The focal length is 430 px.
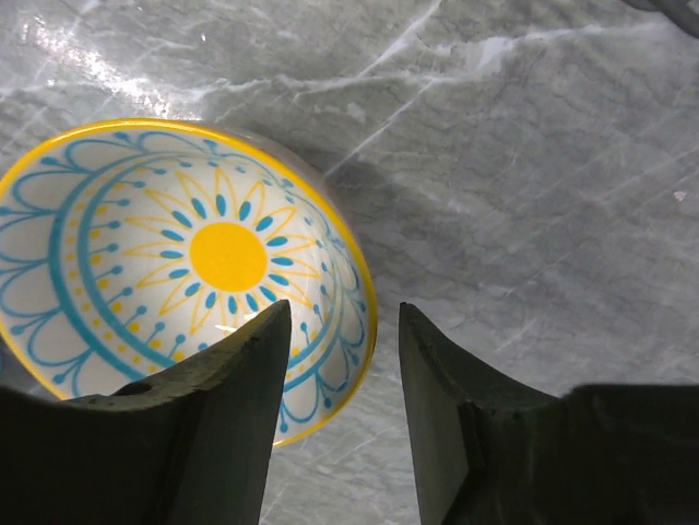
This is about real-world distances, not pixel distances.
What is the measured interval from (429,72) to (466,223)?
0.215 feet

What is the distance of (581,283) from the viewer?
20.2cm

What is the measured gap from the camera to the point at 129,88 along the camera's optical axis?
0.177 m

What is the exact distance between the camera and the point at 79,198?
13.4 cm

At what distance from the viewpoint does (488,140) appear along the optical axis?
6.93 inches

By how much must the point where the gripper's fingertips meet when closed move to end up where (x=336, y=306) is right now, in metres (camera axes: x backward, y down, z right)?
(-0.004, -0.002, -0.002)

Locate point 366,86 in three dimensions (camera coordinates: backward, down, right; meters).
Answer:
(-0.170, -0.069, 0.004)

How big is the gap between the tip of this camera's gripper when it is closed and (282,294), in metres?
0.039

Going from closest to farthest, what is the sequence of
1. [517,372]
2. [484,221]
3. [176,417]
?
[176,417]
[484,221]
[517,372]

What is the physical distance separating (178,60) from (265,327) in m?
0.121

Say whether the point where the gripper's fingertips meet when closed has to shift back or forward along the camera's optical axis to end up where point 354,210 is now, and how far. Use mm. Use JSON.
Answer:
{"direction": "forward", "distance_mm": 44}

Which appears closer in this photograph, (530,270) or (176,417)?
(176,417)

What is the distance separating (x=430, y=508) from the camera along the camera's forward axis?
8.7cm

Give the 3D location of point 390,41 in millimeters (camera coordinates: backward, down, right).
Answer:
(-162, -83, 13)

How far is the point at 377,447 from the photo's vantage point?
0.849 feet

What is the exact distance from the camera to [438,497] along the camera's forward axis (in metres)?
0.078

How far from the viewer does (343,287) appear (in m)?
0.144

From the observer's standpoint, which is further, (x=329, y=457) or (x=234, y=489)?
(x=329, y=457)

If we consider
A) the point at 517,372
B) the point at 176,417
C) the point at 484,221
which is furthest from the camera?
the point at 517,372

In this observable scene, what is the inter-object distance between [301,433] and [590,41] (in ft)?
0.585

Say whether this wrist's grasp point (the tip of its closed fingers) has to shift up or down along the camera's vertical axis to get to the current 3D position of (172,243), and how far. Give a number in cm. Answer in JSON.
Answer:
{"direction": "up", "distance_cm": 2.5}

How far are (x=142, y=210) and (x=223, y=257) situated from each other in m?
0.034

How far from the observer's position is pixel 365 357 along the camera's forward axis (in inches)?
5.33

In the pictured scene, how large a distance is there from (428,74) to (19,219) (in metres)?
0.147

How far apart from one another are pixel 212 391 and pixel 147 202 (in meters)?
0.107

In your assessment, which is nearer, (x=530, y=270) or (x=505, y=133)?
(x=505, y=133)

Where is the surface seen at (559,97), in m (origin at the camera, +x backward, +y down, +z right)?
(-0.167, -0.064, 0.079)
